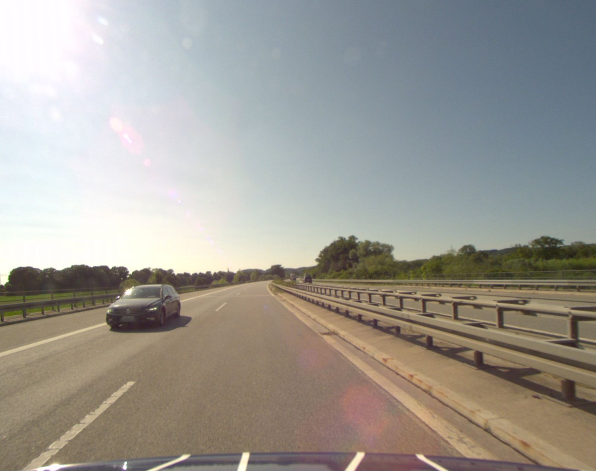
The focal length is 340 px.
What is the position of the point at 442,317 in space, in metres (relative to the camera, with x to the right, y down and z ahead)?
(4.22, 2.52, 10.72)

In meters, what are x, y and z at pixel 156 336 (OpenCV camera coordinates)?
(-4.33, 3.03, 9.43)

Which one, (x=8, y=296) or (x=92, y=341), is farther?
(x=8, y=296)

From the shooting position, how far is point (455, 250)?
49.8 meters

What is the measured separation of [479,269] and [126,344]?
50252 millimetres

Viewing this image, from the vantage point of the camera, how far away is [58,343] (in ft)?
26.6

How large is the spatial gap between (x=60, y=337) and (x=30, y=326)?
4.01m

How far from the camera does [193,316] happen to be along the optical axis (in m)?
14.7

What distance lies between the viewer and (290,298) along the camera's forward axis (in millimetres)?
24924

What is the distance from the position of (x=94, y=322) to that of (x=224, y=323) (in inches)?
220

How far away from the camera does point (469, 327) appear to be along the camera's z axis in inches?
322

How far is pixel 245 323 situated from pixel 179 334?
9.84 feet

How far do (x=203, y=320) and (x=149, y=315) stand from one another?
3.35 metres

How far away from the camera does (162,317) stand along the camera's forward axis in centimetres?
1088

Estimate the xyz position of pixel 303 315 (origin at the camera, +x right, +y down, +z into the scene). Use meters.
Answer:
(0.12, 3.53, 14.80)

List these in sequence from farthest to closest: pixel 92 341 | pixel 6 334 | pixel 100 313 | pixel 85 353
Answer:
pixel 100 313
pixel 6 334
pixel 92 341
pixel 85 353

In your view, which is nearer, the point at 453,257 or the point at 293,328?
the point at 293,328

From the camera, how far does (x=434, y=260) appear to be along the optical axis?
169 ft

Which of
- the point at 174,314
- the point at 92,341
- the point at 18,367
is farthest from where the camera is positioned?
the point at 174,314

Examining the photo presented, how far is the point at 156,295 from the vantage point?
12.2 meters

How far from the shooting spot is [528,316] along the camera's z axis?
565 cm

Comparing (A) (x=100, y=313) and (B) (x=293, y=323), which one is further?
(A) (x=100, y=313)

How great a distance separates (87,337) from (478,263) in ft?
162
